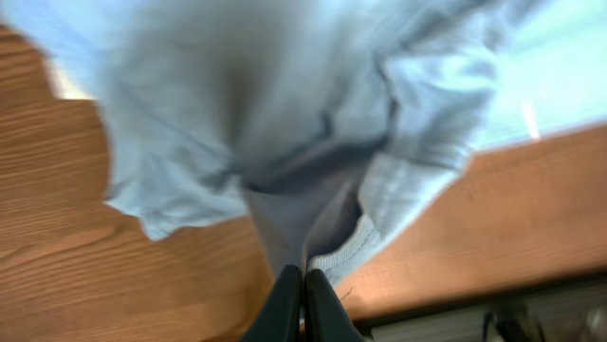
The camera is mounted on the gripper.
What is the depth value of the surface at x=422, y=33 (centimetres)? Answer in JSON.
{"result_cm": 19.6}
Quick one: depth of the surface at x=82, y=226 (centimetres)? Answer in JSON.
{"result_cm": 26.1}
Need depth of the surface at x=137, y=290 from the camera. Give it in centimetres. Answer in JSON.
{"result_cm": 30.6}
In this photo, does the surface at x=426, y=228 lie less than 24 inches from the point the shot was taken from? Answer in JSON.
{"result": true}
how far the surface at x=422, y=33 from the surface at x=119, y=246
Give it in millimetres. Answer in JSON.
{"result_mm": 298}
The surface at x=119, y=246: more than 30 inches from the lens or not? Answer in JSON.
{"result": false}
